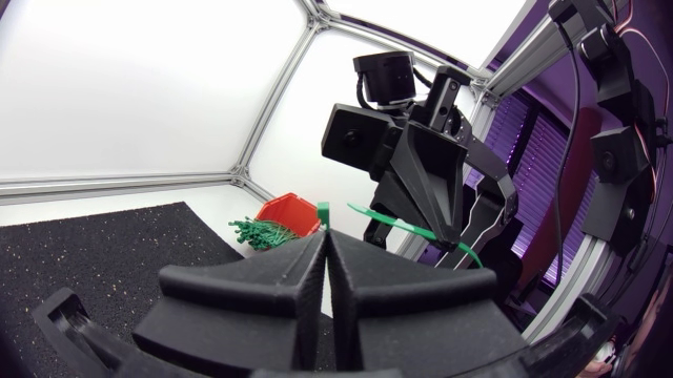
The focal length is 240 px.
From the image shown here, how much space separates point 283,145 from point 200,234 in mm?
505

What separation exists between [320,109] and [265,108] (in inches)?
8.72

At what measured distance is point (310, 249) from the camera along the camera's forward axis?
0.076 meters

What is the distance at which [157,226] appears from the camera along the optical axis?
0.433 meters

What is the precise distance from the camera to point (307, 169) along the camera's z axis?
0.893 m

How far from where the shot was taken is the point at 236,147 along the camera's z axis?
2.950 feet

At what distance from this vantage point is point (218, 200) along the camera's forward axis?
738 mm

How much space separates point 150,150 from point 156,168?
0.067 metres

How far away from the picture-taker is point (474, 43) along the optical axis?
516mm

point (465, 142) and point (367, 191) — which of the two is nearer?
point (465, 142)

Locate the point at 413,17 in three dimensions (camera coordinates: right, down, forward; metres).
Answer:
(0.260, -0.458, 0.568)

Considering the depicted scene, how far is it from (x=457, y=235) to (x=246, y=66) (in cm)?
79.6

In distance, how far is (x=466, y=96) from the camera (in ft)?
2.350

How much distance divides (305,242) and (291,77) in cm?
92.2

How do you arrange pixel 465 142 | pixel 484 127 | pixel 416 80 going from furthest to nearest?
pixel 416 80
pixel 484 127
pixel 465 142

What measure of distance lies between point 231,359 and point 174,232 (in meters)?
0.557

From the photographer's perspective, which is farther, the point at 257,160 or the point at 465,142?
the point at 257,160

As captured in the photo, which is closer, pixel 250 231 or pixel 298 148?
pixel 250 231

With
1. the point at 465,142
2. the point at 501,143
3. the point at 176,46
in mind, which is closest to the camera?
the point at 465,142

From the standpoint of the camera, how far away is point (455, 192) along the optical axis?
4.89 inches

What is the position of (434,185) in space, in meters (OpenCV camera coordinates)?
(0.067, 0.009, 0.137)

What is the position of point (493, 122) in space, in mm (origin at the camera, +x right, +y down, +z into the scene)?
(1864, -546, 2146)

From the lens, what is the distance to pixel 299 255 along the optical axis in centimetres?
6.8
